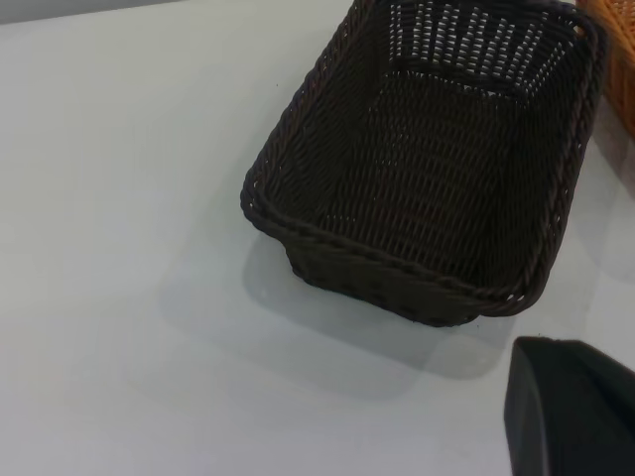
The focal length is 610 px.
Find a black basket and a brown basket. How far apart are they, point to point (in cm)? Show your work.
Black basket: pixel (436, 168), depth ≈ 51.8 cm
Brown basket: pixel (615, 50), depth ≈ 51.7 cm
Difference in the image plane ≈ 18.0 cm
Depth difference = 51.8 − 51.7 = 0.1 cm
Total distance = √(difference in the image plane² + depth difference²) = √(18.0² + 0.1²) = 18.0 cm
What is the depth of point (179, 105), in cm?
58.7
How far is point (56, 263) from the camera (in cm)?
48.9
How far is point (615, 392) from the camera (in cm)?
10.2
